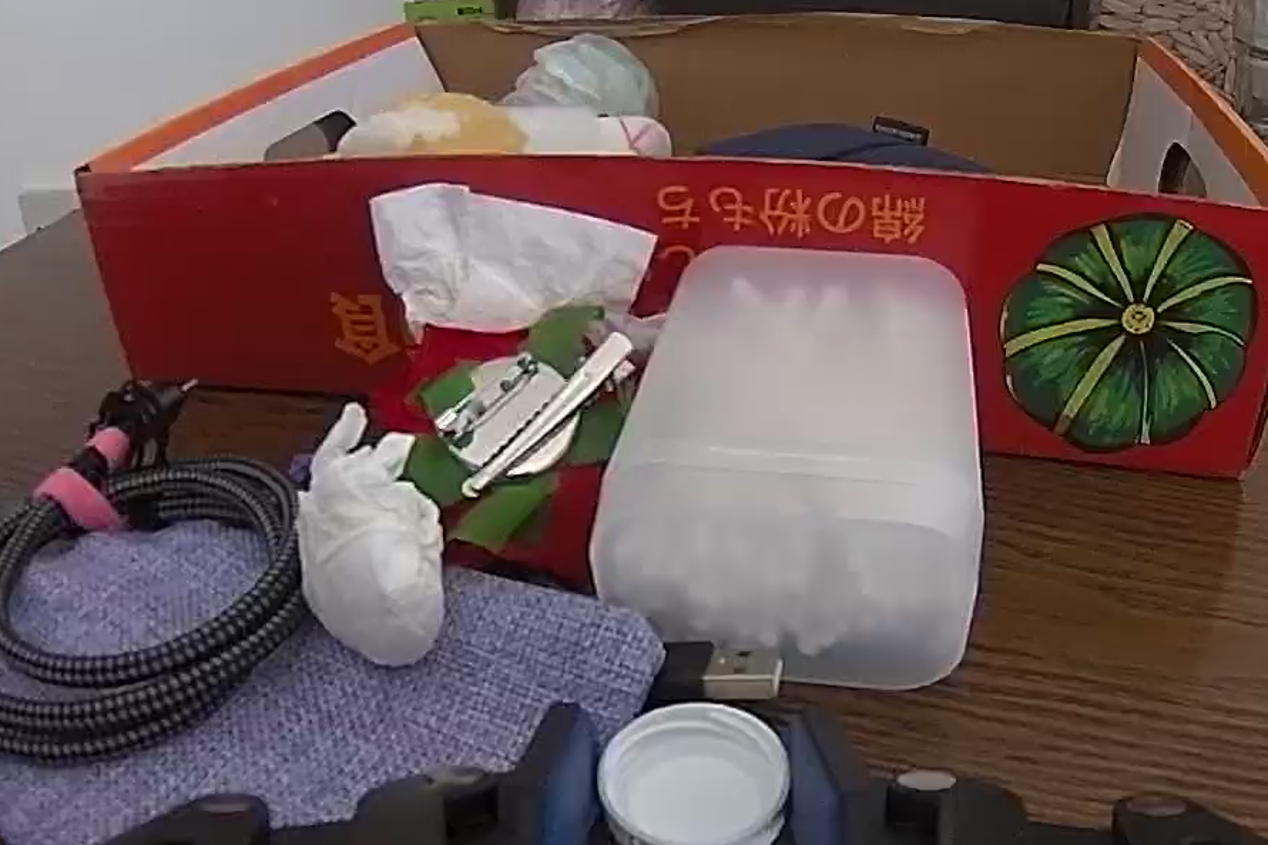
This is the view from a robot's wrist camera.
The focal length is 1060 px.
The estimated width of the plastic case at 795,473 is 6.2 centimeters.
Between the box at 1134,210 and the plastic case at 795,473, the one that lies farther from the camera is the box.
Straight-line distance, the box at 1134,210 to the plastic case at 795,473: 10.1 centimeters.
